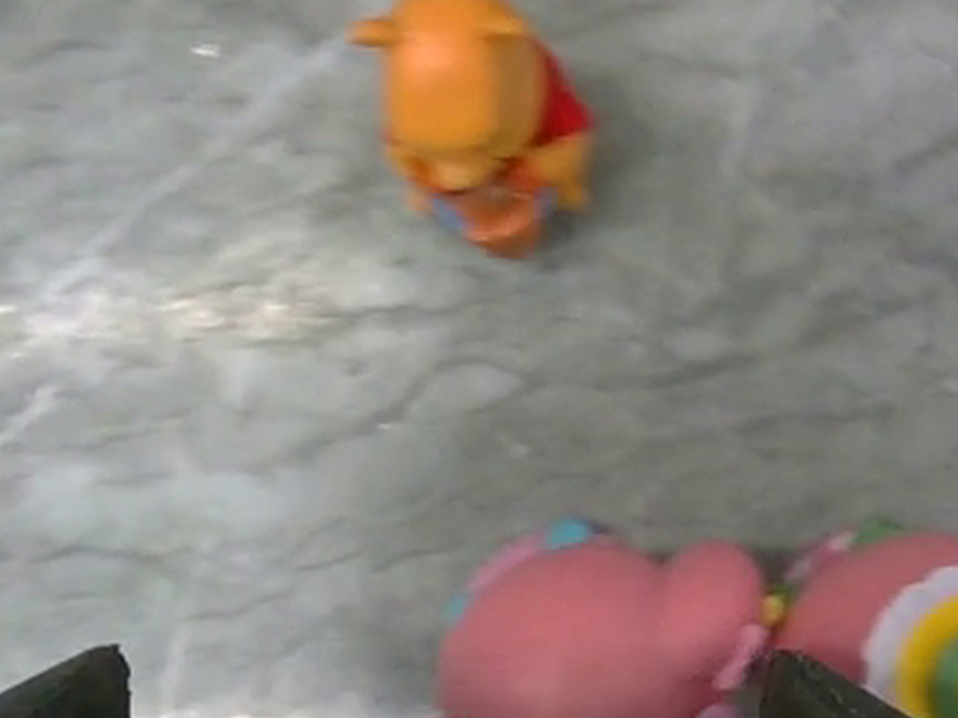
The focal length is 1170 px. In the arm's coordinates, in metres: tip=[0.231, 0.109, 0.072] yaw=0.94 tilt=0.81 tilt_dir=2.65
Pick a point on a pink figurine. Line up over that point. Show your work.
Pink figurine: pixel (591, 669)
Spot straight below the gripper: (464, 660)
Offset right in the picture ≈ 0.018 m
Offset up in the picture ≈ 0.001 m
Picture right, in the arm's axes = (cos(yaw), sin(yaw)) = (cos(0.94), sin(0.94)) = (0.590, 0.808)
Picture up, in the arm's axes = (-sin(yaw), cos(yaw)) = (-0.808, 0.590)
Move = offset right · picture right + offset up · picture up = 0.018 · (0.590, 0.808) + 0.001 · (-0.808, 0.590) = (0.010, 0.015) m
New position = tip + move = (0.231, 0.109) + (0.010, 0.015) = (0.241, 0.124) m
Length of the move = √(0.010² + 0.015²) = 0.018 m
Lined up before the move (within 0.02 m)? 0.018 < 0.02, so yes
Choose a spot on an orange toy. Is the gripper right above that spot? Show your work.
Orange toy: pixel (484, 111)
Spot straight below the gripper: (464, 660)
Offset right in the picture ≈ 0.003 m
Offset up in the picture ≈ 0.075 m
Picture right, in the arm's axes = (cos(yaw), sin(yaw)) = (cos(0.94), sin(0.94)) = (0.590, 0.808)
Picture up, in the arm's axes = (-sin(yaw), cos(yaw)) = (-0.808, 0.590)
Move = offset right · picture right + offset up · picture up = 0.003 · (0.590, 0.808) + 0.075 · (-0.808, 0.590) = (-0.059, 0.047) m
New position = tip + move = (0.231, 0.109) + (-0.059, 0.047) = (0.172, 0.156) m
Length of the move = √((-0.059)² + 0.047²) = 0.075 m
Lined up (within 0.02 m)? 0.075 ≥ 0.02, so no
